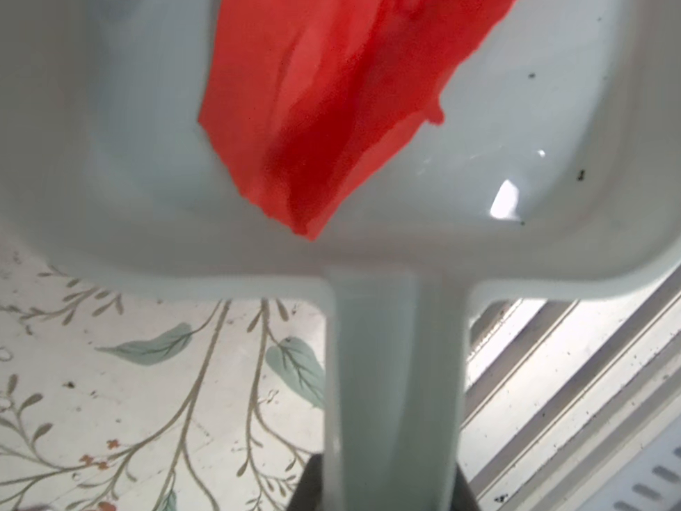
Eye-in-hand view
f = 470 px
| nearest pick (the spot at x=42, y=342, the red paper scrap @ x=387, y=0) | the red paper scrap @ x=387, y=0 |
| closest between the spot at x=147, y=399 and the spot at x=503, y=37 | the spot at x=503, y=37 |
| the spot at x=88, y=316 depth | 14.6 cm |
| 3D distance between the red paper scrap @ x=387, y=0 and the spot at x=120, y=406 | 14.3 cm |
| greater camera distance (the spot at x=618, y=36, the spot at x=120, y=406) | the spot at x=120, y=406 |
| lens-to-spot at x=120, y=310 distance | 14.6 cm |
